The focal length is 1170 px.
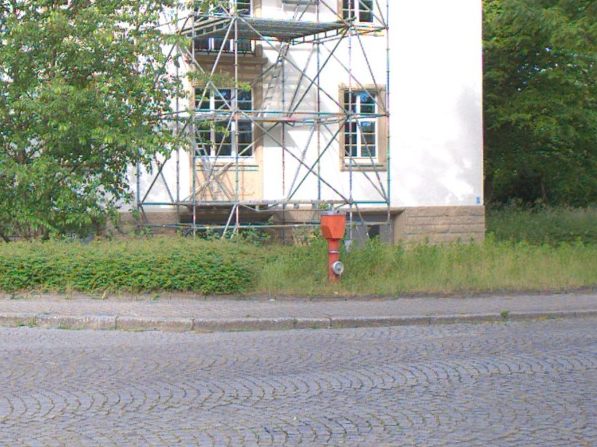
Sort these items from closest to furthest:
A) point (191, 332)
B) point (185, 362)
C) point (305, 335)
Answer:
point (185, 362), point (305, 335), point (191, 332)

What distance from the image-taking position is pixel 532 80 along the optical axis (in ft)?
142

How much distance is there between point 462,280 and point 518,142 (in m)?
33.8

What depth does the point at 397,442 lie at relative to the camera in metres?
7.29

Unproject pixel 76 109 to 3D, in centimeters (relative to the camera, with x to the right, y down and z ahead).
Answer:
(-401, -197, 2089)

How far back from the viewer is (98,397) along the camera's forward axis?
869 cm

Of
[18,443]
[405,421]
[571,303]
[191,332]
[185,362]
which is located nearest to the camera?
[18,443]

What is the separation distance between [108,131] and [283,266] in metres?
4.20

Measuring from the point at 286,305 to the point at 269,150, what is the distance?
14.8 m

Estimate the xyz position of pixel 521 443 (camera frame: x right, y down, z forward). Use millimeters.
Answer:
(1333, 1268, 7313)

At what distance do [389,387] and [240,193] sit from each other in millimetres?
21076

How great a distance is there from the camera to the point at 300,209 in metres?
31.2

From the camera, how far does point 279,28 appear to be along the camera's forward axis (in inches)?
1114

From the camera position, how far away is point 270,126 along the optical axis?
30748 mm

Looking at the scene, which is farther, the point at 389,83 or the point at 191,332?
the point at 389,83

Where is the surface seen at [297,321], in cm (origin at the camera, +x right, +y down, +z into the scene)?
(-2, 122, 1537)

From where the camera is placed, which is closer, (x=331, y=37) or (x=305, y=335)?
(x=305, y=335)

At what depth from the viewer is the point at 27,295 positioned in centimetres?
1735

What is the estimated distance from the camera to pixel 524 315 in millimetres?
15973

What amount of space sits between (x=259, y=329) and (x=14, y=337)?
334cm

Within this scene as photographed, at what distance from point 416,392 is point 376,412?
0.88 meters

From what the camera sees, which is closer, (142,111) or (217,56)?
(142,111)

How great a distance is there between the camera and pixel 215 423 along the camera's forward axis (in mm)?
7883
